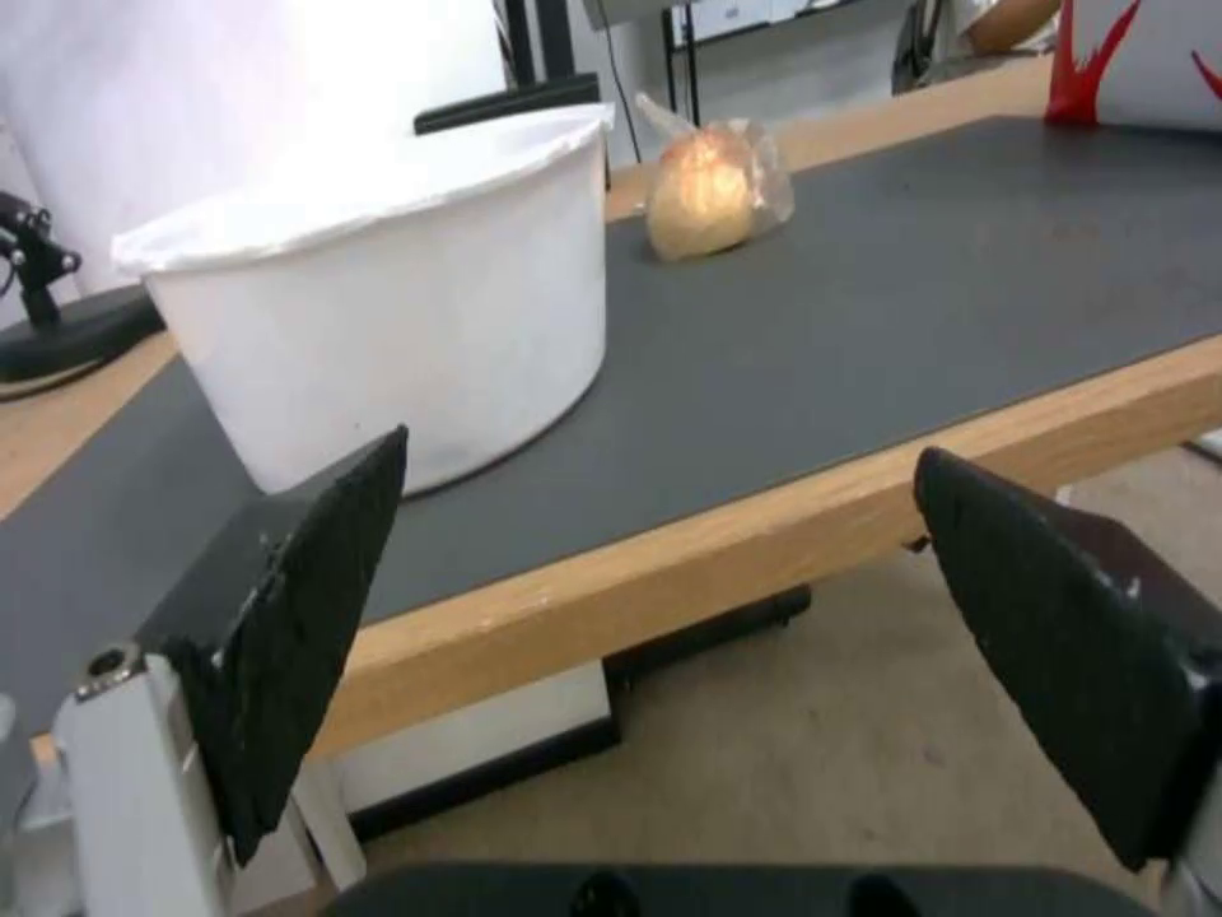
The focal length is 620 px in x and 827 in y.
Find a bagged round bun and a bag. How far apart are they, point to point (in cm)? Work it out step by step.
Bagged round bun: at (702, 201), depth ≈ 42.5 cm
Bag: at (1139, 61), depth ≈ 45.7 cm
Gap across the image ≈ 34.3 cm
Depth gap = 45.7 - 42.5 = 3.2 cm
Straight-line distance = √(gap across the image² + depth gap²) = √(34.3² + 3.2²) = 34.4 cm
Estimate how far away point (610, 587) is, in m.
0.23
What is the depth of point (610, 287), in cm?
44.3
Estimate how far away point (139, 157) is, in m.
0.70
